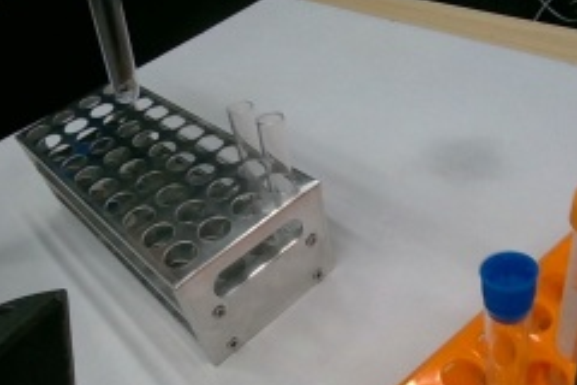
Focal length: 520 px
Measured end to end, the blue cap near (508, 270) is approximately 2.1cm.
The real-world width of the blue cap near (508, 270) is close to 1.4cm.
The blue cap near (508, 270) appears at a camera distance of 15.9cm.
